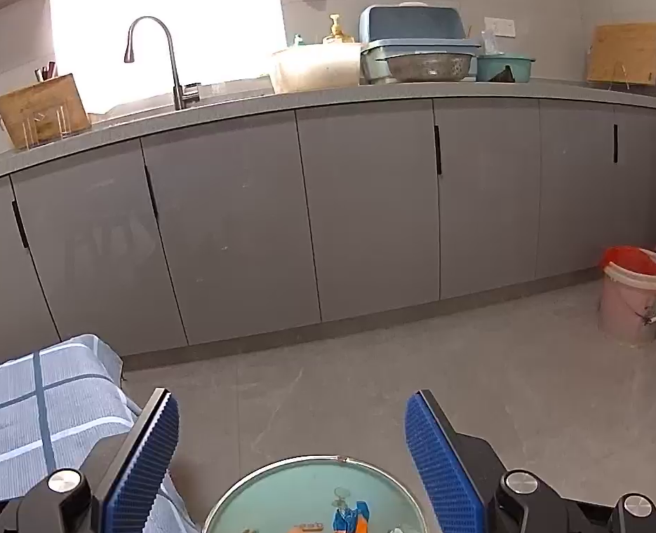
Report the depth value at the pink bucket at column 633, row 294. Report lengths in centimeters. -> Its depth is about 107.8 centimeters.
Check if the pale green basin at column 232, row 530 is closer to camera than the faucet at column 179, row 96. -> yes
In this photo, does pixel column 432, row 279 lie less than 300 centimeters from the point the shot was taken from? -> yes
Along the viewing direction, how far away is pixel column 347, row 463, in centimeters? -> The depth is 43.0 centimeters.
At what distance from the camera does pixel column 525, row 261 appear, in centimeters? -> Approximately 144.0 centimeters.
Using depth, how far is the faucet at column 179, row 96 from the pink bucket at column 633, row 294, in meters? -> ~1.639 meters
